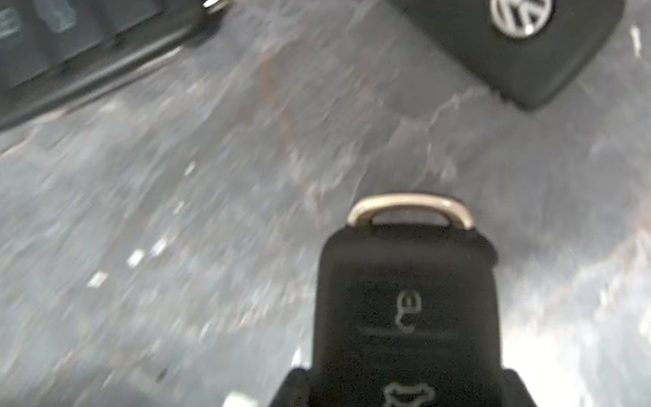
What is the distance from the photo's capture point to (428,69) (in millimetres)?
106

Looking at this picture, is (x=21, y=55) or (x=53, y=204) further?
(x=53, y=204)

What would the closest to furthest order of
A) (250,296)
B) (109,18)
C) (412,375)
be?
(412,375), (109,18), (250,296)

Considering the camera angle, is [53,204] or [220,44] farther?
[53,204]

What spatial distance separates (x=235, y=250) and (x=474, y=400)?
0.072 meters

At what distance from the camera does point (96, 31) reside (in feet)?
0.348

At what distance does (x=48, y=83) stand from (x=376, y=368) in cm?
8.8

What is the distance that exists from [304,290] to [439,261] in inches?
2.21

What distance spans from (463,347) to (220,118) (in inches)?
3.02

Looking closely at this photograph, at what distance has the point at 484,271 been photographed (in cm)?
8.0

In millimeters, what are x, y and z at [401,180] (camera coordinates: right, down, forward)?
(19, -6, 116)

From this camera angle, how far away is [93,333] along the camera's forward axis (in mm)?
151

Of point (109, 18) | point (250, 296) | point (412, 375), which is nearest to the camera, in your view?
point (412, 375)

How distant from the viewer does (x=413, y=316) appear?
0.081 meters

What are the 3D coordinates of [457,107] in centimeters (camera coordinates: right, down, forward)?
(3.1, -2.1, 10.7)

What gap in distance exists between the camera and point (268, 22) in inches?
4.46

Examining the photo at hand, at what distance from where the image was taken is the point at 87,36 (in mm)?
107

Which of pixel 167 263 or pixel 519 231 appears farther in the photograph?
pixel 167 263

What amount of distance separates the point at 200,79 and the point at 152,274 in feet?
0.165

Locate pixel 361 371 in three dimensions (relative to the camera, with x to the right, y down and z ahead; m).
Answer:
(0.007, 0.025, 0.083)

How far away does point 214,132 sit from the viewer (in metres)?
0.125

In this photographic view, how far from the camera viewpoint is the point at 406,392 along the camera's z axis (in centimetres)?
8.2

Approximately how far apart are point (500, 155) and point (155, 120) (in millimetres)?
85
